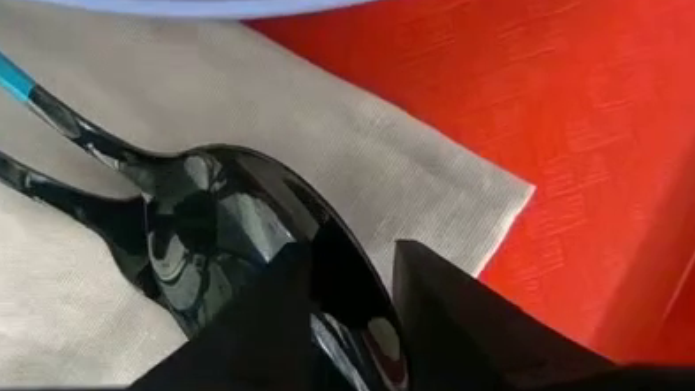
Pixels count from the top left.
If a hook dragged the spoon at (230, 202) horizontally until it lined up with the picture's centre, would it move left or right?
right
For someone standing in front of the camera and facing it, is the spoon at (230, 202) to their left or right?
right
